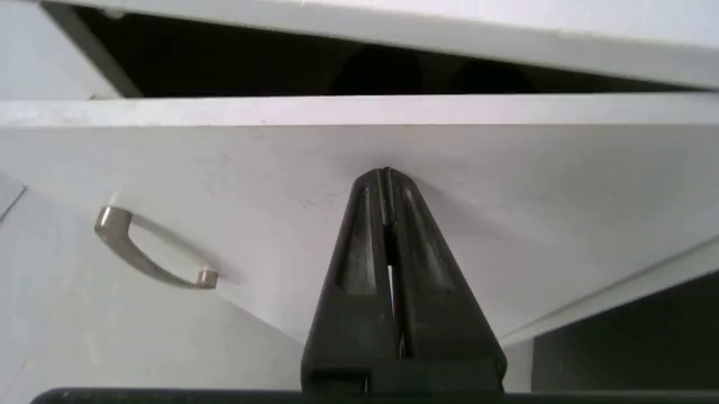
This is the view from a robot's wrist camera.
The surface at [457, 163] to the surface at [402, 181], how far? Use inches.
1.1 inches
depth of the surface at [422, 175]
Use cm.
19.0 centimetres
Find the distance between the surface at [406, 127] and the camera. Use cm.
16.1 centimetres
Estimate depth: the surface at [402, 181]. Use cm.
17.1 centimetres
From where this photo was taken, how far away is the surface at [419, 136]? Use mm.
164 millimetres
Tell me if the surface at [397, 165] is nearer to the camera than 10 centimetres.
no
